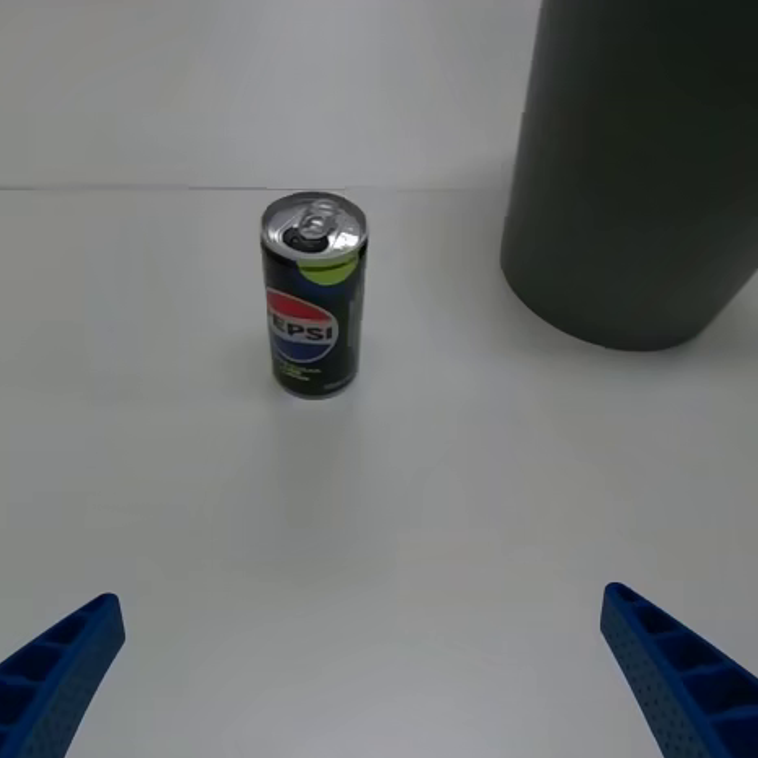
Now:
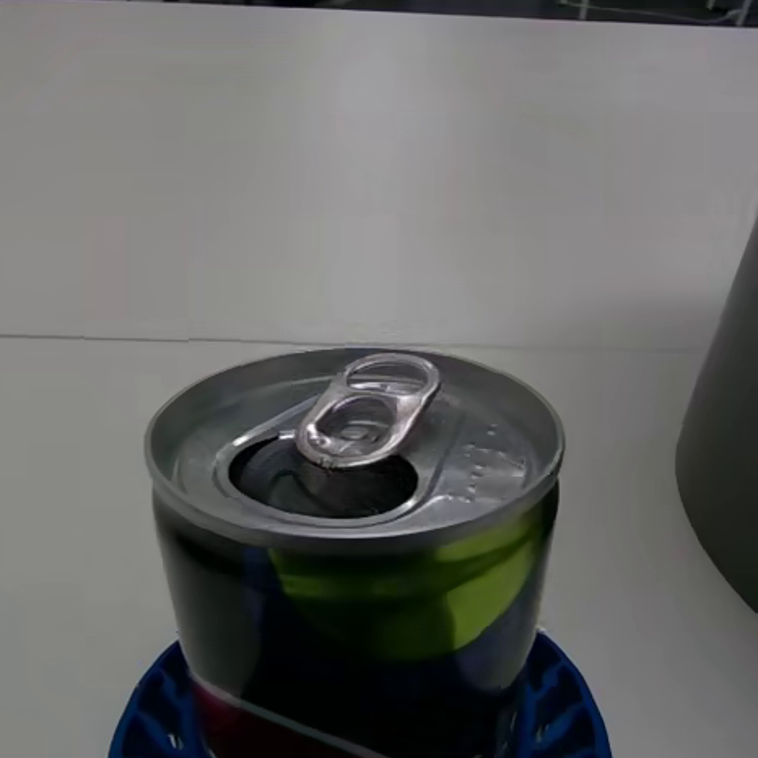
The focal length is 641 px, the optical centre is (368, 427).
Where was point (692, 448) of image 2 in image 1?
[504, 235]
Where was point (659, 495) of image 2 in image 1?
[492, 261]
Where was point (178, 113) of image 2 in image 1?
[196, 21]
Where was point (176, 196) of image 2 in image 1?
[214, 93]
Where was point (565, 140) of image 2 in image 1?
[477, 44]
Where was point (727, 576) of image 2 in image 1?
[514, 292]
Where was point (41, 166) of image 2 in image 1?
[115, 70]
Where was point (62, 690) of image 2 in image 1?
[233, 333]
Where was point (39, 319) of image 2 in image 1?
[159, 178]
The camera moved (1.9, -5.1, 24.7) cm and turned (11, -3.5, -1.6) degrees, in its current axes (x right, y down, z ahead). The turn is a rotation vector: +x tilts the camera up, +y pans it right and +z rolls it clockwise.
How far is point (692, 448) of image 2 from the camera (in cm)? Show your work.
Match in image 1: (504, 235)
Lens distortion: small
Without the rotation = (504, 235) rotated by (-11, 3.5, 1.6) degrees = (543, 366)
Shift in x = 543 - 692 = -149 px
Pixels from centre = 543 - 368 = 175 px
Depth = (focal length * move right - pixels from centre * move ahead) / shift = (641 * 1.9 - 175 * 24.7) / (-149) = (1217.9 - 4322.5) / (-149) = -3104.6 / (-149) = 20.8 cm
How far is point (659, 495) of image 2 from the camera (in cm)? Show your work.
Match in image 1: (492, 261)
Lens distortion: small
Without the rotation = (492, 261) rotated by (-11, 3.5, 1.6) degrees = (532, 390)
Shift in x = 532 - 659 = -127 px
Pixels from centre = 532 - 368 = 164 px
Depth = (focal length * move right - pixels from centre * move ahead) / shift = (641 * 1.9 - 164 * 24.7) / (-127) = (1217.9 - 4050.8) / (-127) = -2832.9 / (-127) = 22.3 cm
